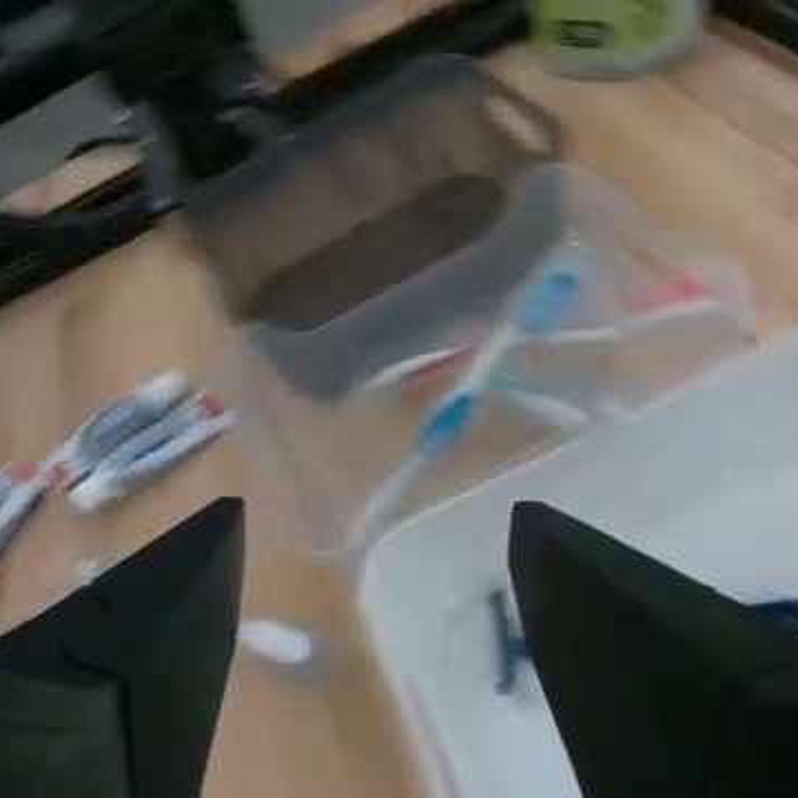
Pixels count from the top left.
Question: How far apart are the jaw tips and the white tray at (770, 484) in cm? No need to be exact.
Answer: 24 cm

